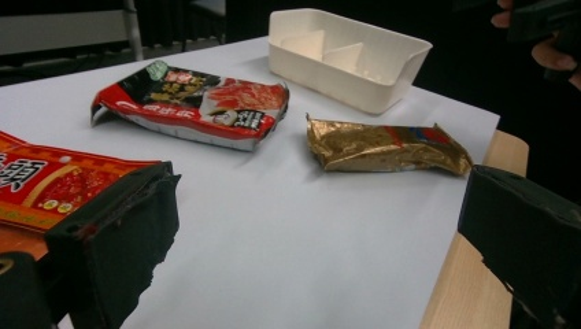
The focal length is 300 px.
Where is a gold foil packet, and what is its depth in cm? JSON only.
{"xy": [351, 147], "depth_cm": 31.2}
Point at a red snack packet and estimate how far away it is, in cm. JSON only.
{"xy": [204, 107], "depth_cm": 33.2}
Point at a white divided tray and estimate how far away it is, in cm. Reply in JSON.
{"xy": [355, 61], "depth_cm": 52.9}
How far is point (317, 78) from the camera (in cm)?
45.5
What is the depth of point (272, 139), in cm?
34.8
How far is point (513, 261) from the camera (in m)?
0.07
